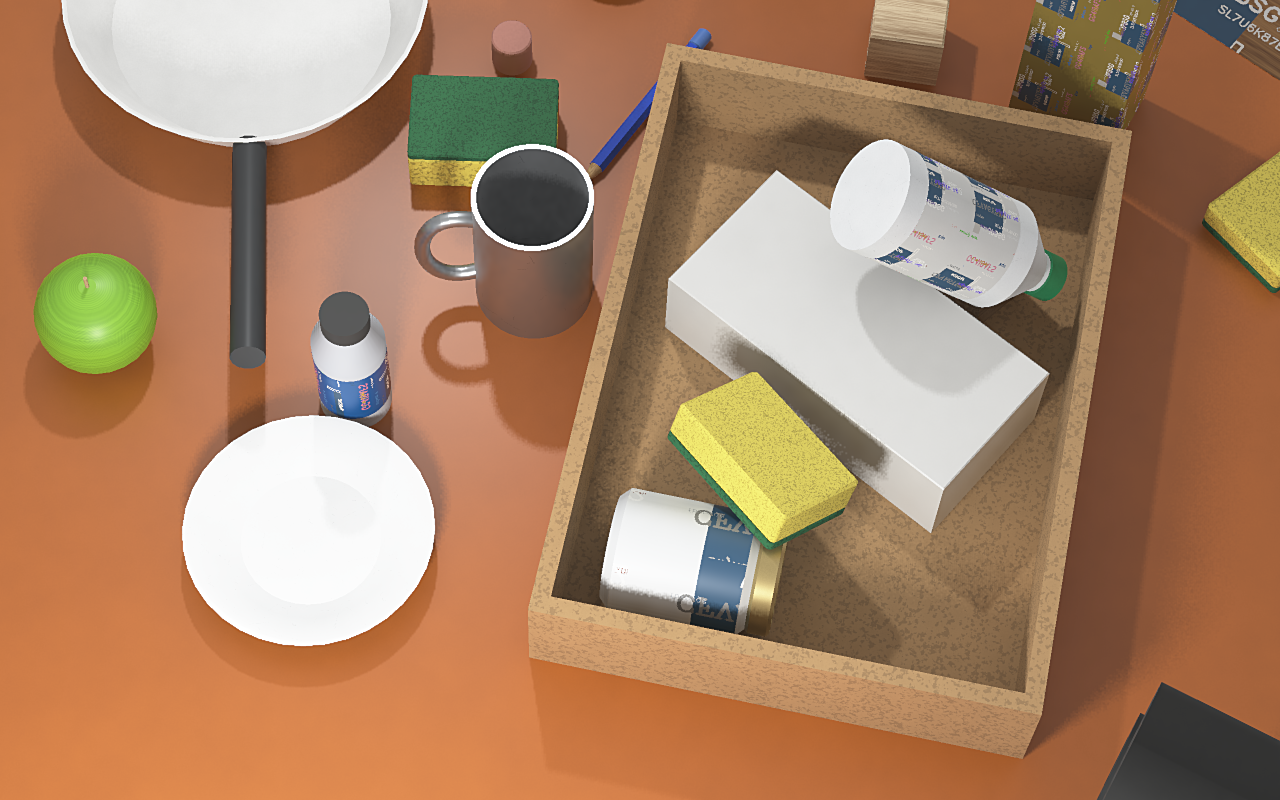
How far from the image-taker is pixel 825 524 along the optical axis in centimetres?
174.7

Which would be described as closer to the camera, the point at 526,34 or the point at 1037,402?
the point at 1037,402

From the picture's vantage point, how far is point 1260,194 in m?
1.835

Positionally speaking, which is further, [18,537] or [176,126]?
[176,126]

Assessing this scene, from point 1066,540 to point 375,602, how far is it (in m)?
0.413

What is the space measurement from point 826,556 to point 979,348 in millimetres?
157

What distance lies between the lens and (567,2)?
191.8 cm

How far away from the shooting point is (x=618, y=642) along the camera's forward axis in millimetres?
1655

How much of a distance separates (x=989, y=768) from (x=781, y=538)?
18.8 cm

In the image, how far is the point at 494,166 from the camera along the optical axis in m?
1.734

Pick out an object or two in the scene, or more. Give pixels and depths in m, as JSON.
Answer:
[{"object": "cylinder", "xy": [511, 47], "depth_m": 1.868}, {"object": "cube", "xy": [907, 40], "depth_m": 1.854}]

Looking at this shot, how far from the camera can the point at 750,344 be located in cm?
173.3

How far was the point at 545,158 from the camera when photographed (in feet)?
5.717

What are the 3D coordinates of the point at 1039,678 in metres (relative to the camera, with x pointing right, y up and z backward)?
(0.229, -0.160, -1.629)

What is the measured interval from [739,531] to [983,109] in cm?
33.4

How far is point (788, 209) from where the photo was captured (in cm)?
177.1

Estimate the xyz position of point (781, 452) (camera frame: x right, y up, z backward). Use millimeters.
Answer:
(83, -31, -1670)

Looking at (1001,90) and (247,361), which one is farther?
(1001,90)
